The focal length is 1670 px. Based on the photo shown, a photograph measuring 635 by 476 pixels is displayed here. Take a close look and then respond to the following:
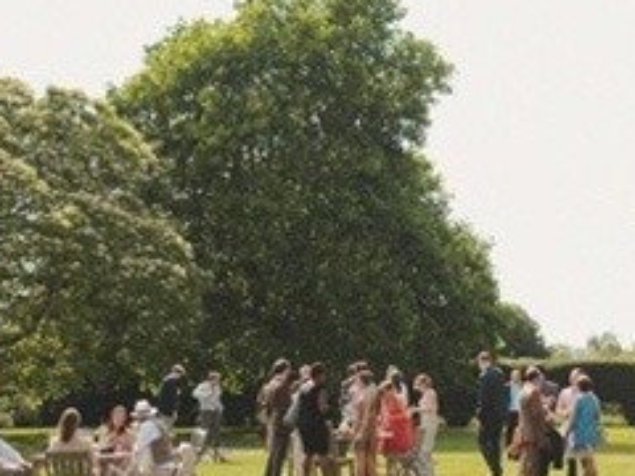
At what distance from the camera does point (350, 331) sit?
4655 centimetres

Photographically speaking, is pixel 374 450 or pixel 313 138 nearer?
pixel 374 450

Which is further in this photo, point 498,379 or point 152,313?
point 152,313

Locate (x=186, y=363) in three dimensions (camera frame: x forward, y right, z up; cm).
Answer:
(4654, -354, -343)

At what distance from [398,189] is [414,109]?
2.57m

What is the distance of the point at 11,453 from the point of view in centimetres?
2072

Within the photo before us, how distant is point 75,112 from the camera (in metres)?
45.9

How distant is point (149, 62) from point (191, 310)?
1074 centimetres

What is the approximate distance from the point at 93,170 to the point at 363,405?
74.7 feet

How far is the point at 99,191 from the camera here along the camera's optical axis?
44.2 m

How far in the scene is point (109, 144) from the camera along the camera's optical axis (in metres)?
45.6

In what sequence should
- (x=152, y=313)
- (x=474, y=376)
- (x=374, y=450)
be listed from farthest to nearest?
1. (x=474, y=376)
2. (x=152, y=313)
3. (x=374, y=450)

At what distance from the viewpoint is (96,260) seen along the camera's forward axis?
41978 mm

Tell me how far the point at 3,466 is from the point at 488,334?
32182mm

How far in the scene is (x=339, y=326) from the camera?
46.6 meters

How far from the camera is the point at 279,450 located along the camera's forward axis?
2384 cm

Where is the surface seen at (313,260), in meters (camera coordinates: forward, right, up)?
(47.02, -0.10, -0.63)

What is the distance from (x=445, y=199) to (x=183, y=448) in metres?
35.4

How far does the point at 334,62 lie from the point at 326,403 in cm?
2595

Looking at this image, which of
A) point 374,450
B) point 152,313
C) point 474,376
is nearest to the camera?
point 374,450

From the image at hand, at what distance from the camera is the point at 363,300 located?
46.6 m

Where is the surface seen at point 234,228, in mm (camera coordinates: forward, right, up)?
(47712, -2323, 268)

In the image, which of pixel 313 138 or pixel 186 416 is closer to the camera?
pixel 313 138
